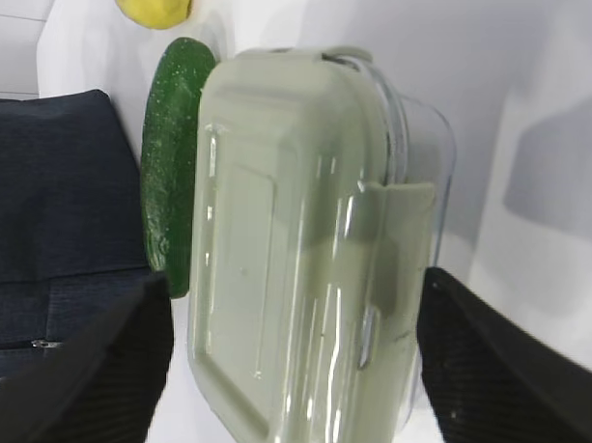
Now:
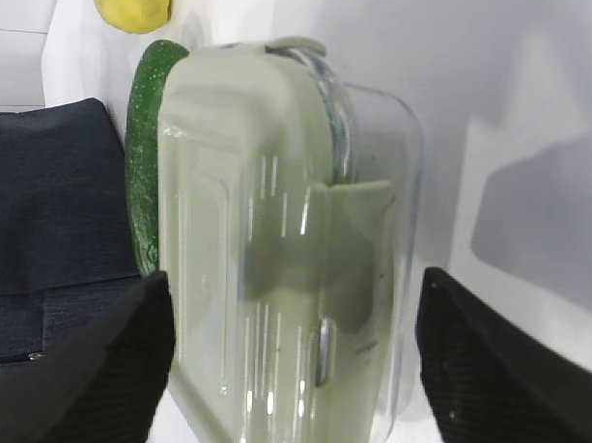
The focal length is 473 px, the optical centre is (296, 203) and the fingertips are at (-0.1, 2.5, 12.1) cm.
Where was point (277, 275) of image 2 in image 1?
[327, 264]
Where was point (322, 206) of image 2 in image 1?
[376, 203]
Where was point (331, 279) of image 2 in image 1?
[379, 270]
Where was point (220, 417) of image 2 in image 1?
[254, 401]
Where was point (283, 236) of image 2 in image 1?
[336, 230]
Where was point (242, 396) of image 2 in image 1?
[283, 379]
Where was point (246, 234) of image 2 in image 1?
[296, 227]
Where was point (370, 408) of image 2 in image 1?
[400, 393]
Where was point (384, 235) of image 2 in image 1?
[424, 233]
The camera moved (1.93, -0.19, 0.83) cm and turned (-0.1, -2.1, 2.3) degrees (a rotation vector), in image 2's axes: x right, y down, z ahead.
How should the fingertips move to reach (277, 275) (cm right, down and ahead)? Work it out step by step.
Match in image 1: (327, 264)
Lens distortion: small
Corrected for the turn = (327, 264) rotated by (0.1, 2.1, -2.3) degrees = (347, 262)
Shift in x = 347 − 277 = 70 px
Pixels from centre = 347 − 296 = 51 px
Depth = (focal length × move right − pixels from centre × move ahead) / shift = (473 × 1.93 − 51 × 0.83) / 70 = (912.89 − 42.33) / 70 = 870.56 / 70 = 12.4 cm
Right of the camera = (x − centre x) × depth / focal length = (277 − 296) × 12.4 / 473 = -0.5 cm
Down from the camera = (y − centre y) × depth / focal length = (275 − 203) × 12.4 / 473 = 1.9 cm
Offset = (right, down, depth) − fingertips = (-0.5, 1.9, 12.4) − (-0.1, 2.5, 12.1) = (-0.4, -0.6, 0.3) cm
Between the fingers? maybe
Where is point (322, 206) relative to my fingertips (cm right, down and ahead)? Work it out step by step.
Match in image 1: (376, 203)
Lens distortion: small
Corrected for the turn = (376, 203) rotated by (0.1, 2.1, -2.3) degrees = (394, 199)
Shift in x = 394 − 322 = 72 px
Pixels from centre = 394 − 296 = 98 px
Depth = (focal length × move right − pixels from centre × move ahead) / shift = (473 × 1.93 − 98 × 0.83) / 72 = (912.89 − 81.34) / 72 = 831.55 / 72 = 11.5 cm
Right of the camera = (x − centre x) × depth / focal length = (322 − 296) × 11.5 / 473 = 0.6 cm
Down from the camera = (y − centre y) × depth / focal length = (206 − 203) × 11.5 / 473 = 0.1 cm
Offset = (right, down, depth) − fingertips = (0.6, 0.1, 11.5) − (-0.1, 2.5, 12.1) = (0.7, -2.4, -0.6) cm
Between the fingers? no
